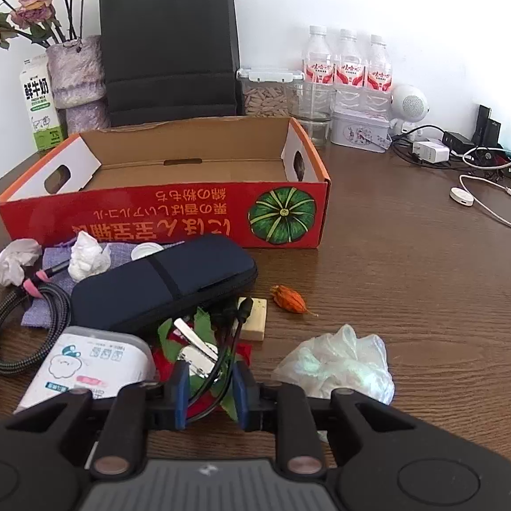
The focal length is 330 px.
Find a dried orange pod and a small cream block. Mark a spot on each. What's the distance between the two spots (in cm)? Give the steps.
Dried orange pod: at (291, 301), depth ≈ 23.8 cm
Small cream block: at (253, 319), depth ≈ 22.7 cm
Gap in the image plane ≈ 3.2 cm
Depth gap = 23.8 − 22.7 = 1.1 cm
Straight-line distance = √(gap in the image plane² + depth gap²) = √(3.2² + 1.1²) = 3.4 cm
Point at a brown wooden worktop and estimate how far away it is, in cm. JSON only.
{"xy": [408, 290], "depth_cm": 25.1}
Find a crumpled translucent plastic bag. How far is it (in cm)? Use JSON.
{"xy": [337, 365], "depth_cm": 15.0}
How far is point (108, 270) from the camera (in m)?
0.247
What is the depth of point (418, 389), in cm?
18.5
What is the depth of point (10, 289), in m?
0.289
